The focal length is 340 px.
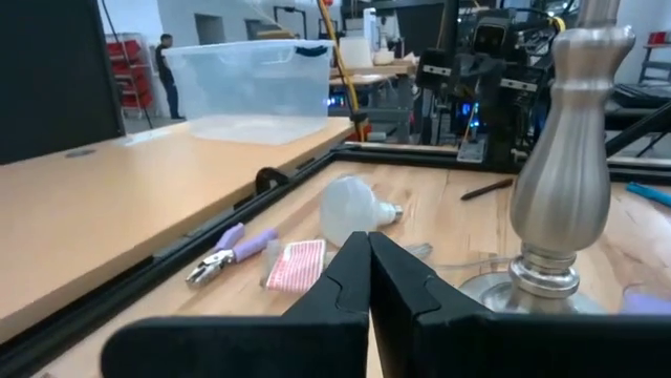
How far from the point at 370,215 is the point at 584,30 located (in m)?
0.31

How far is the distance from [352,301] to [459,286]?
0.36m

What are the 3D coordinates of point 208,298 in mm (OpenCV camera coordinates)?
(-154, 126, 400)

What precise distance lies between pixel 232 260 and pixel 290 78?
601 mm

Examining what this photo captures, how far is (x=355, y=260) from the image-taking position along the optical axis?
8.3 cm

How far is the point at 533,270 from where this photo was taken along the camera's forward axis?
287mm

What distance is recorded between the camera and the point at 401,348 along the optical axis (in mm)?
70

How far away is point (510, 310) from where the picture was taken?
30.1cm

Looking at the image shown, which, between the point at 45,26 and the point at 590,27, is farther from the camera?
the point at 45,26

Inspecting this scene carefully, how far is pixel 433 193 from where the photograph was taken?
2.111 feet

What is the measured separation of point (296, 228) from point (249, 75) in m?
0.51

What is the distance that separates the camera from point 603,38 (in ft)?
0.69

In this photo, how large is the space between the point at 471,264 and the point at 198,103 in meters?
0.88

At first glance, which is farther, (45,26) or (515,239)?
(45,26)

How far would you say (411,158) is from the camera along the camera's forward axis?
2.642 ft

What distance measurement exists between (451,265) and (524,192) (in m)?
0.18

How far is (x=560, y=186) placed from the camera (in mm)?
248

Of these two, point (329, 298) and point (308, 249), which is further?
point (308, 249)

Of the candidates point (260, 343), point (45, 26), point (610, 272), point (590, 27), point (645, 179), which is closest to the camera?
point (260, 343)

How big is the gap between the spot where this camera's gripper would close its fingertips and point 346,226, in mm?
359

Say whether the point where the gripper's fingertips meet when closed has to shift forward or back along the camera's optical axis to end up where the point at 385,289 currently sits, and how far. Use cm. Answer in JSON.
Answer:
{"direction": "back", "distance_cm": 3.0}

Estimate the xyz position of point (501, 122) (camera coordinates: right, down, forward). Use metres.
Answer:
(0.328, -0.140, 0.679)

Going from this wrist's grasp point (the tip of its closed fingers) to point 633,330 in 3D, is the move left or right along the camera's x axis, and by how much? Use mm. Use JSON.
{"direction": "right", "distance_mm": 21}

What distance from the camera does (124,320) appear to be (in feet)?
1.21

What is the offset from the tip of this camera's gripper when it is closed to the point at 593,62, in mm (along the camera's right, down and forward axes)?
(155, -103, 108)

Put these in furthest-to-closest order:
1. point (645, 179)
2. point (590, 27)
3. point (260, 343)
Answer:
point (645, 179)
point (590, 27)
point (260, 343)

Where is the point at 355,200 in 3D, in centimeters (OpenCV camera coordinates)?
(2.4, 1.1, 46.4)
